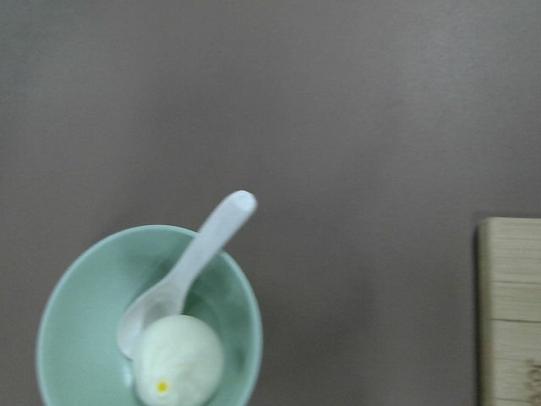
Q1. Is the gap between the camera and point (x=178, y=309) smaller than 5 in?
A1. Nope

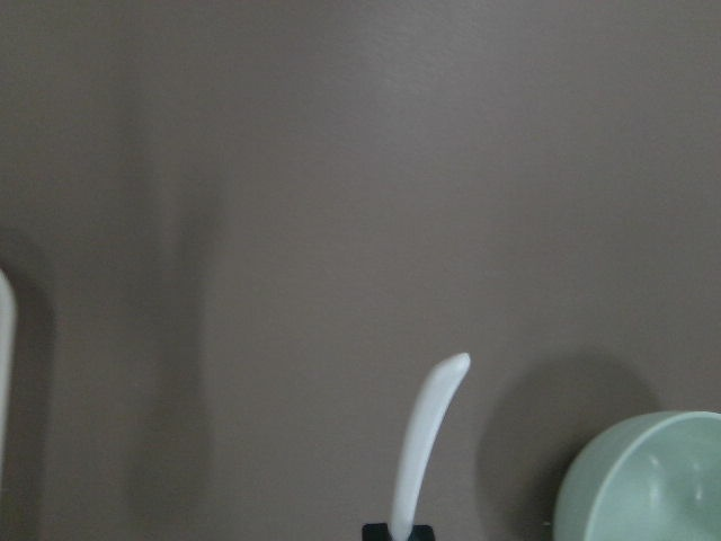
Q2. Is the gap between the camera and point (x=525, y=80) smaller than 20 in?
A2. Yep

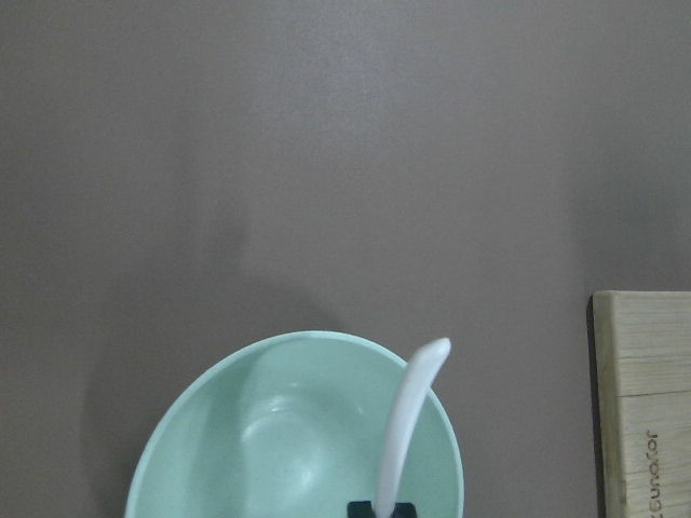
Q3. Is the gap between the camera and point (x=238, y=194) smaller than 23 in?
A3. Yep

